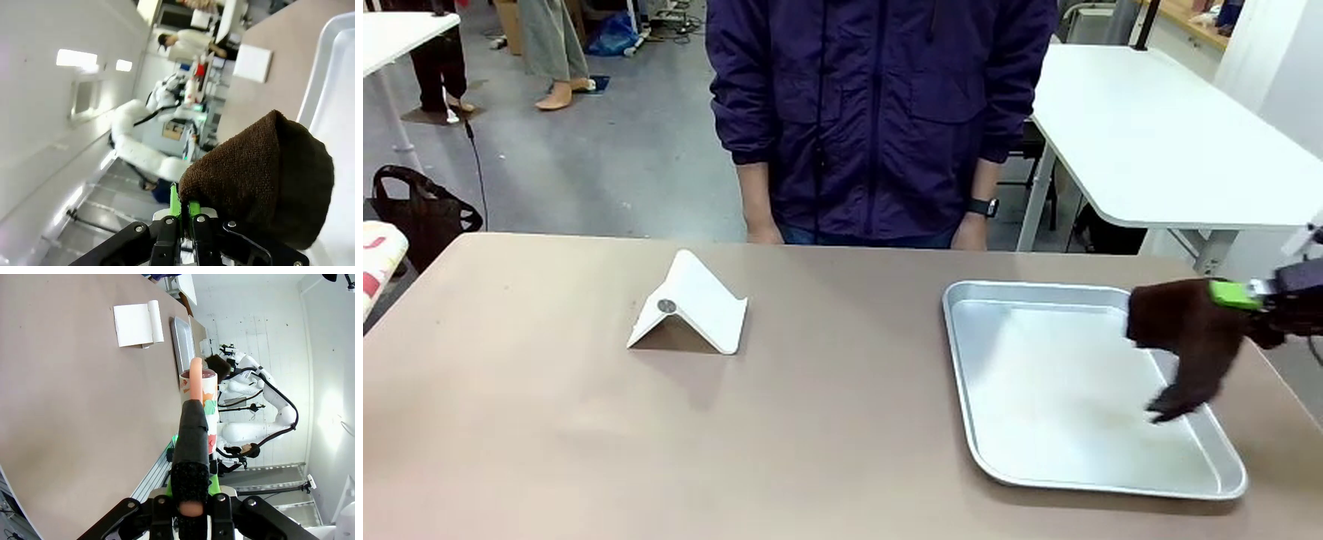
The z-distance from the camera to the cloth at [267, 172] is 0.12 metres.
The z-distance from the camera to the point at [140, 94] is 5.49 metres.
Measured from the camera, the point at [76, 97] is 2.71 metres away.
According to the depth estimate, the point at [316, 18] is 0.32 metres from the camera.
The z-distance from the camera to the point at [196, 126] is 2.61 metres.
